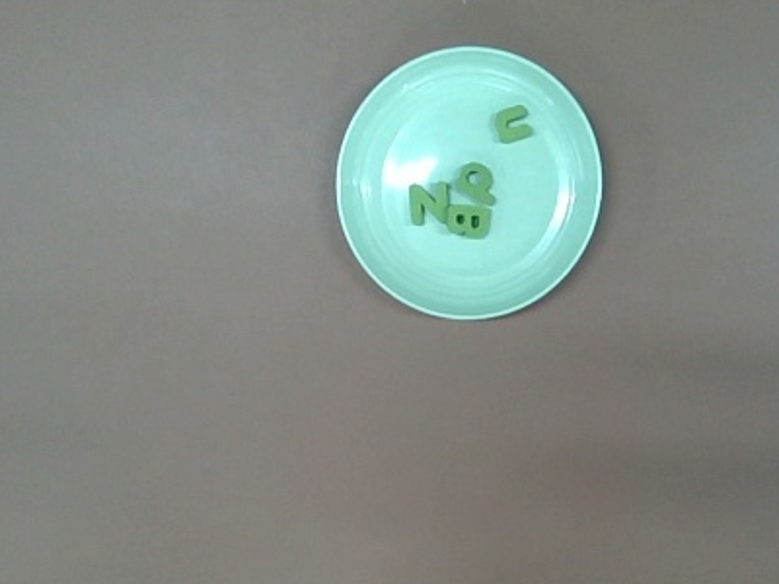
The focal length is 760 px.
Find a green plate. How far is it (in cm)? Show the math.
Pixel: (472, 172)
Endpoints: (469, 47), (469, 318)
Size in pixels = 318 − 47 = 271 px
Physical size ≈ 20.0 cm
Distance = focal length × physical size / size in pixels = 760 × 20.0 / 271 = 56.1 cm
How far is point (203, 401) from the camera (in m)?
0.64
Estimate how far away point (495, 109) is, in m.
0.57
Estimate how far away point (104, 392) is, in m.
0.64
